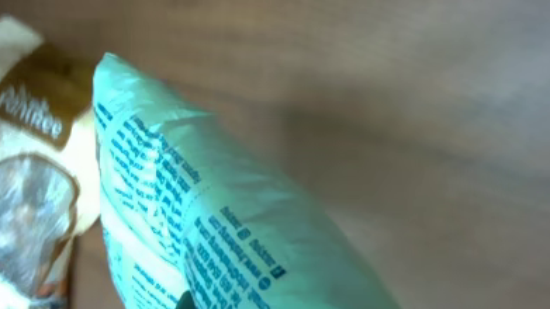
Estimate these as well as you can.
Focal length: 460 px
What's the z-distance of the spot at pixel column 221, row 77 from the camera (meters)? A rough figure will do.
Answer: 0.28 m
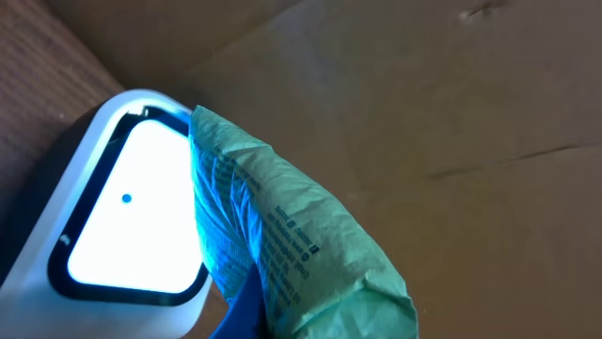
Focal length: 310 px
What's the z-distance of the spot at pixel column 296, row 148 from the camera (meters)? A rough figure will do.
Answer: 0.23 m
